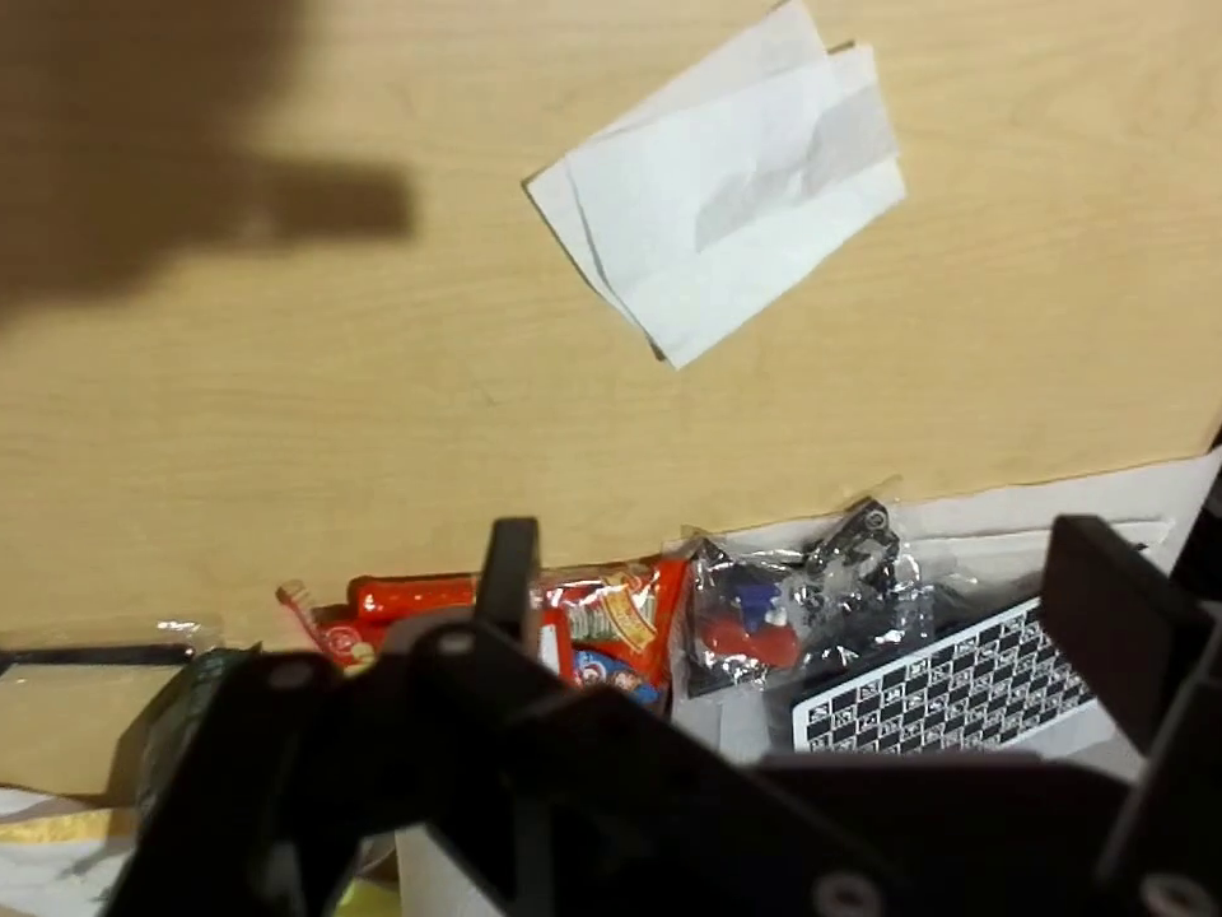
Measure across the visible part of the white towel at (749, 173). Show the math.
Actual size: about 16.6 cm
Edges: (591, 284), (877, 85)
Size in the image = sqrt((877 - 591)^2 + (284 - 85)^2) = 348 px
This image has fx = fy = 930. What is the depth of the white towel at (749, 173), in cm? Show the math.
Depth = focal length * actual size / size in the image = 930 * 16.6 / 348 = 44.4 cm
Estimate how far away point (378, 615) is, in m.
0.546
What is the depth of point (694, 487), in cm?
56.7
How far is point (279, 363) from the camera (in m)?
0.453
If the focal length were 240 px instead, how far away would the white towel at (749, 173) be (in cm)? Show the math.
Depth = focal length * actual size / size in the image = 240 * 16.6 / 348 = 11.4 cm
